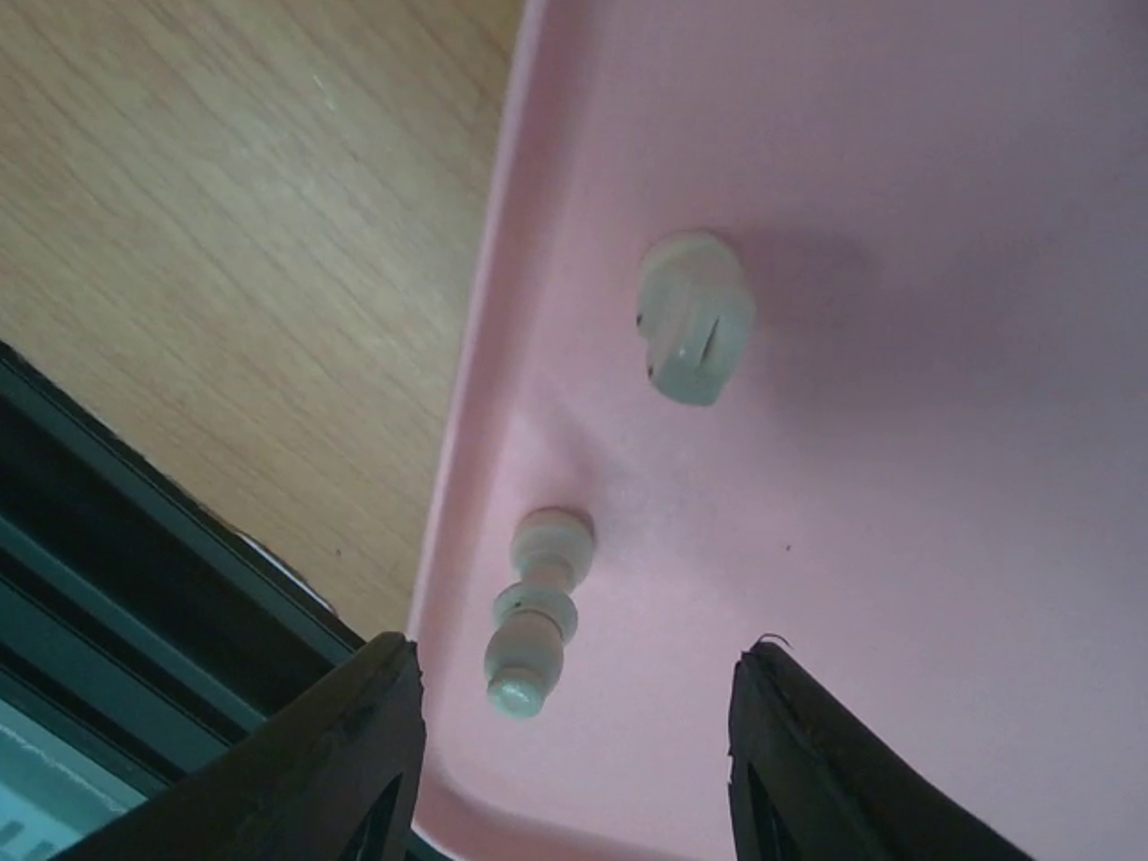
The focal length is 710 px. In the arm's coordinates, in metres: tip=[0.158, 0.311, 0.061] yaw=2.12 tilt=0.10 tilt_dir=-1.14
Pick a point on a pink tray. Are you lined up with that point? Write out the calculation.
Pink tray: pixel (906, 494)
Going straight down, the gripper lands at: (608, 502)
Offset right in the picture ≈ 0.056 m
Offset up in the picture ≈ 0.005 m
Picture right, in the arm's axes = (cos(yaw), sin(yaw)) = (cos(2.12), sin(2.12)) = (-0.522, 0.853)
Picture up, in the arm's axes = (-sin(yaw), cos(yaw)) = (-0.853, -0.522)
Move = offset right · picture right + offset up · picture up = 0.056 · (-0.522, 0.853) + 0.005 · (-0.853, -0.522) = (-0.033, 0.045) m
New position = tip + move = (0.158, 0.311) + (-0.033, 0.045) = (0.125, 0.356) m
Length of the move = √((-0.033)² + 0.045²) = 0.056 m
Lined up (within 0.02 m)? 0.056 ≥ 0.02, so no
